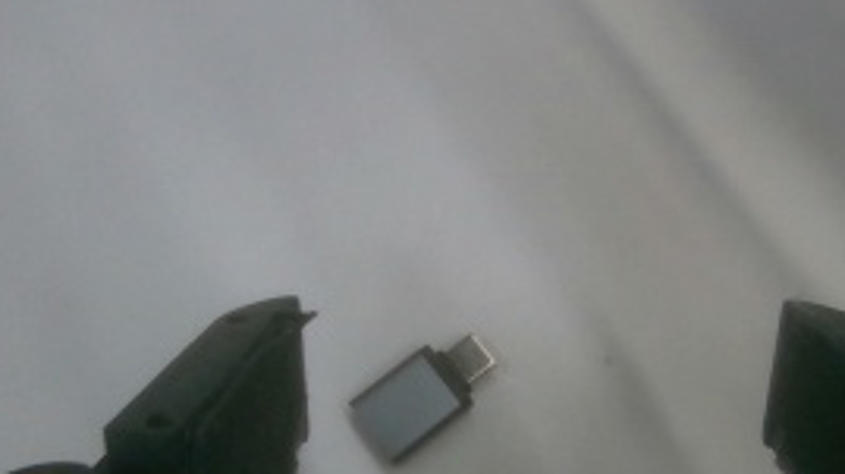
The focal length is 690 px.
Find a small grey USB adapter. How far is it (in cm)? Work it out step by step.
Location: (416, 397)
Endpoints: (364, 438), (485, 347)
Span in the image = √((485 - 364)² + (438 - 347)²) = 151 px
Physical span ≈ 2.8 cm
Distance = focal length × physical span / span in the image = 690 × 2.8 / 151 = 12.8 cm
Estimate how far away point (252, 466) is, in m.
0.076
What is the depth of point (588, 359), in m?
0.133
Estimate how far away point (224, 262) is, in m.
0.139
